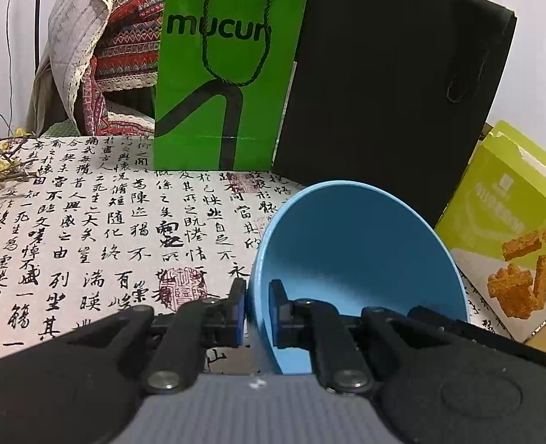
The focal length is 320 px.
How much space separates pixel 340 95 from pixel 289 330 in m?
0.361

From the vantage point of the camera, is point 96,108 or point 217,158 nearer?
point 217,158

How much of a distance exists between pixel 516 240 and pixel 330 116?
29.6 centimetres

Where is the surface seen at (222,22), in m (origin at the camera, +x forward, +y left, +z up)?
(0.327, 0.059, 0.238)

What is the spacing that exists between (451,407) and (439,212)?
42.9 cm

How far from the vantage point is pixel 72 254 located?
28.4 centimetres

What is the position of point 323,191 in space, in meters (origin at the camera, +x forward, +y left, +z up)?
(0.186, -0.030, 0.017)

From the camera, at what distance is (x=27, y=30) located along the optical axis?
3.385ft

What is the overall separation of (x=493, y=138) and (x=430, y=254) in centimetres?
25.3

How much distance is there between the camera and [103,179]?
39.2 cm

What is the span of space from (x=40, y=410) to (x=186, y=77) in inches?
15.45

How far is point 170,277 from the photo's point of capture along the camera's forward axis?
11.69 inches

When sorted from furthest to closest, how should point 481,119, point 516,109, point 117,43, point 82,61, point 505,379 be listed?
point 516,109 > point 117,43 > point 82,61 > point 481,119 > point 505,379

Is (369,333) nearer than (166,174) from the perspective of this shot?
Yes

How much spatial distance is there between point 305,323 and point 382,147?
0.359 m

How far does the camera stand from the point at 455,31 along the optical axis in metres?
0.288

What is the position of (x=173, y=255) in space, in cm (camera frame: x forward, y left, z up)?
(32.1, 10.3, -3.5)

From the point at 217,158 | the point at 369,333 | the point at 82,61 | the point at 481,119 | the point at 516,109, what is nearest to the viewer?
the point at 369,333

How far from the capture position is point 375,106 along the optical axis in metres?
0.380

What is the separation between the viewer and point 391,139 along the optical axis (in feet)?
1.296

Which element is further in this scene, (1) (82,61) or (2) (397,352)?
(1) (82,61)

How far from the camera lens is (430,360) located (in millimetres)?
64

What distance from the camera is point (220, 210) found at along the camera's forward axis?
0.393m
